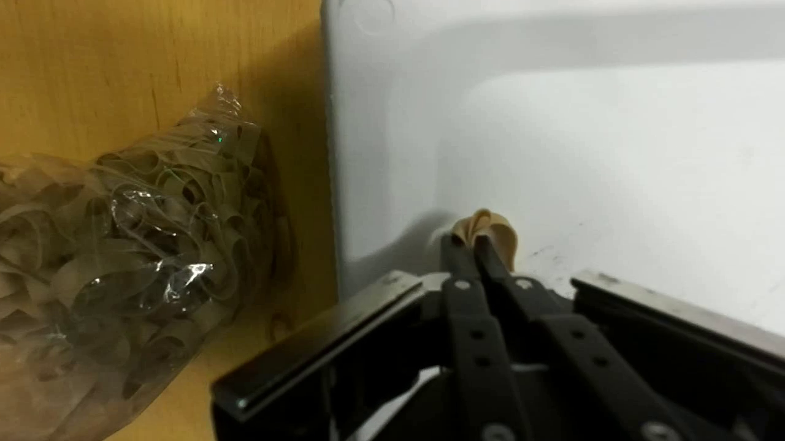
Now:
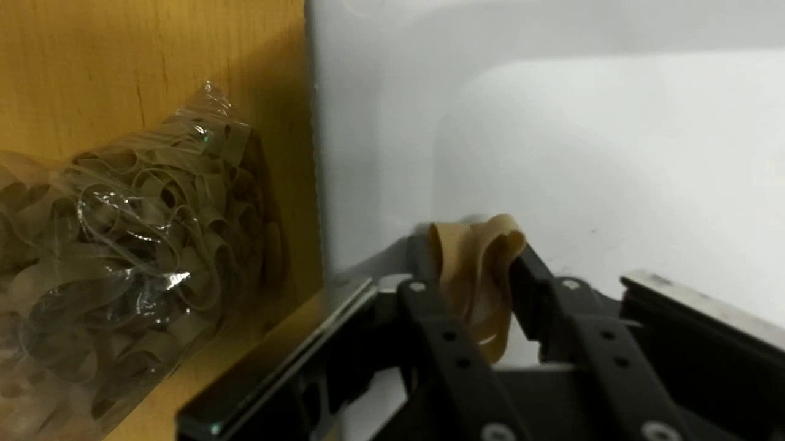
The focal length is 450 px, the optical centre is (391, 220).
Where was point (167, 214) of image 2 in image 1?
[189, 210]
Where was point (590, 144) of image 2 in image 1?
[577, 146]
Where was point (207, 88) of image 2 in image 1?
[219, 90]
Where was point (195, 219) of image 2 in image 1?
[214, 215]
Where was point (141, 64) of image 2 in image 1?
[156, 67]
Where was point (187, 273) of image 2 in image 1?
[211, 265]
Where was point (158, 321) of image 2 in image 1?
[184, 309]
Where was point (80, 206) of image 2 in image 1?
[113, 204]
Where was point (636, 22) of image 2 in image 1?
[616, 38]
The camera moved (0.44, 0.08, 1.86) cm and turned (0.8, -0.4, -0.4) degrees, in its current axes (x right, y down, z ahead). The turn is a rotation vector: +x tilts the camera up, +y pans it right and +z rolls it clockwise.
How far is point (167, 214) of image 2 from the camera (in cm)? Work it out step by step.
In image 1: (189, 210)
Lens distortion: small
Corrected for the turn = (189, 210) rotated by (-0.8, 0.4, 0.4) degrees = (193, 215)
Shift in x = 193 - 167 = 26 px
Pixels from centre = 193 - 391 = -198 px
Depth = (focal length * move right - pixels from centre * move ahead) / shift = (450 * 0.44 - (-198) * 1.86) / 26 = (198 - (-368.28)) / 26 = 566.28 / 26 = 21.8 cm
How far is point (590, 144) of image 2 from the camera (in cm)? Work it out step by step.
In image 1: (577, 146)
Lens distortion: small
Corrected for the turn = (577, 146) rotated by (-0.8, 0.4, 0.4) degrees = (581, 154)
Shift in y = 154 - 144 = 10 px
Pixels from centre = 154 - 220 = -66 px
Depth = (focal length * move down - pixels from centre * move ahead) / shift = (450 * 0.08 - (-66) * 1.86) / 10 = (36 - (-122.76)) / 10 = 158.76 / 10 = 15.9 cm
